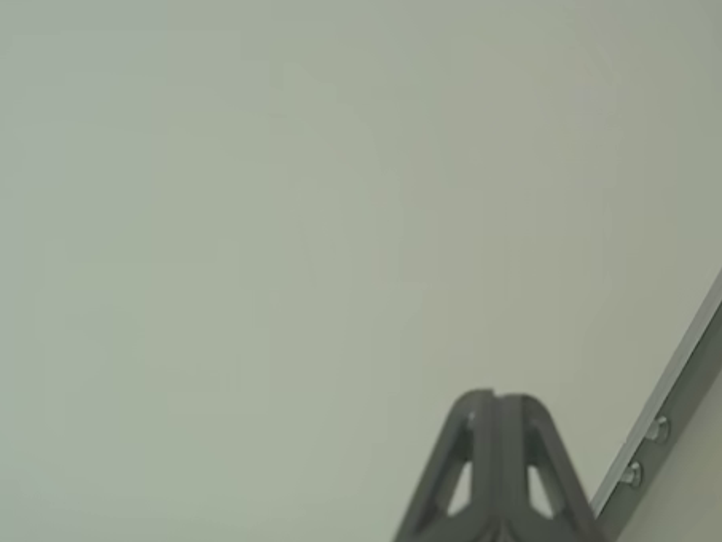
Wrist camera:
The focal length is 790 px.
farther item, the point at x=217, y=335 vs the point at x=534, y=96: point at x=217, y=335
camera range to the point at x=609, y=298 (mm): 890
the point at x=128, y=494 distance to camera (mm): 1076
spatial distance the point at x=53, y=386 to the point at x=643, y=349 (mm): 724
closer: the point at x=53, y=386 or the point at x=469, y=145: point at x=469, y=145
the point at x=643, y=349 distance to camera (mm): 918
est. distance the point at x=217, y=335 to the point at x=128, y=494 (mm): 304
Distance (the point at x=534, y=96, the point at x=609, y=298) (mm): 253
